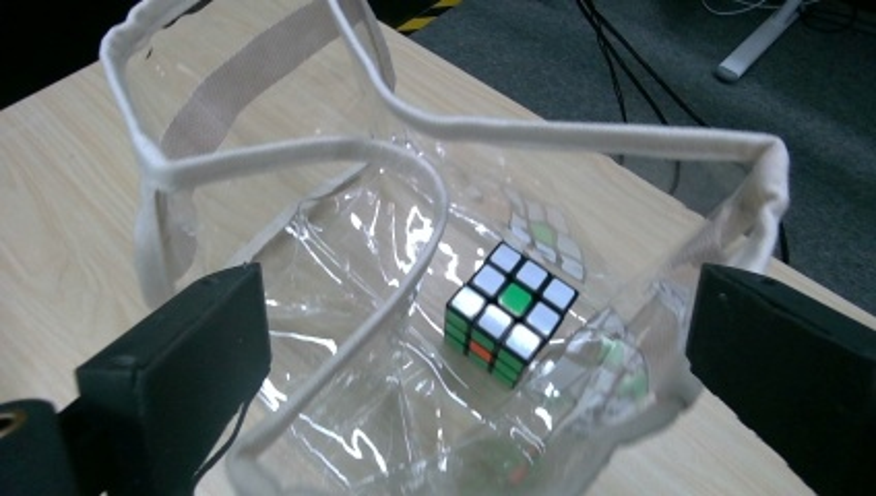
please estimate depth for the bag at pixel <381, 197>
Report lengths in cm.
Approximately 35.6 cm
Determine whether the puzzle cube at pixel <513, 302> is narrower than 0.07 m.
Yes
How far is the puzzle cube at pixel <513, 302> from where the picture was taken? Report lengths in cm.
Approximately 25.6 cm
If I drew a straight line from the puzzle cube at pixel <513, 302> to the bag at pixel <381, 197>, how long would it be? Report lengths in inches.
Approximately 5.9 in
